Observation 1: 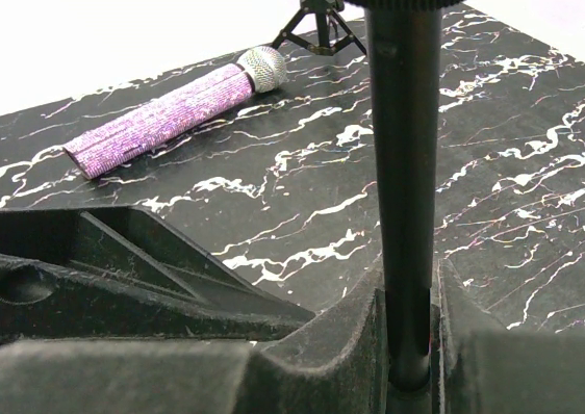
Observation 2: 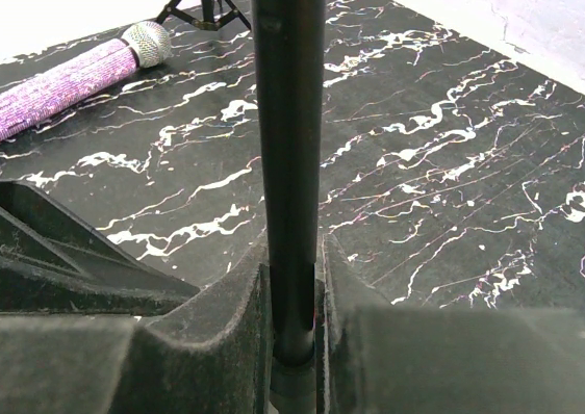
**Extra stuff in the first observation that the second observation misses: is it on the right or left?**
left

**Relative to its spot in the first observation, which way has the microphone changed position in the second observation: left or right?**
left

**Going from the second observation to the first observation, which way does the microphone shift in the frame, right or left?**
right

